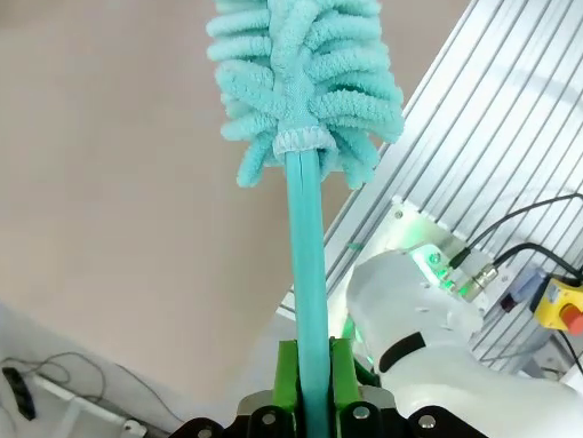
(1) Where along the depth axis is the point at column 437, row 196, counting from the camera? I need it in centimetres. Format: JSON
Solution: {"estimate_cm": 53.8}
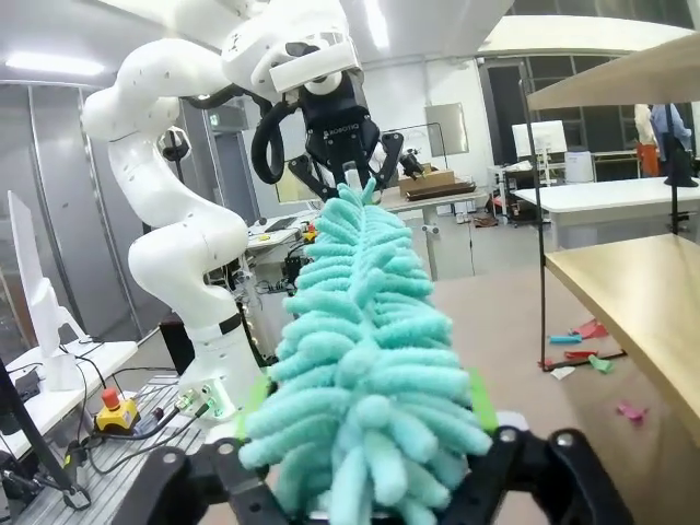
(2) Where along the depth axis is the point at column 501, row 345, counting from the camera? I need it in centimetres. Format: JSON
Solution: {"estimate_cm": 55.6}
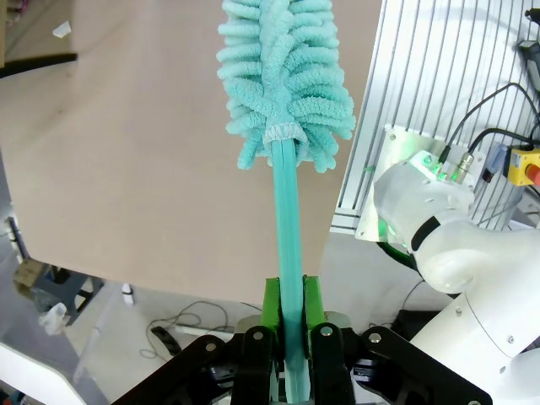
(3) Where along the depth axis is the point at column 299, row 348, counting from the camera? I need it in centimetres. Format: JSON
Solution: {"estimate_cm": 12.1}
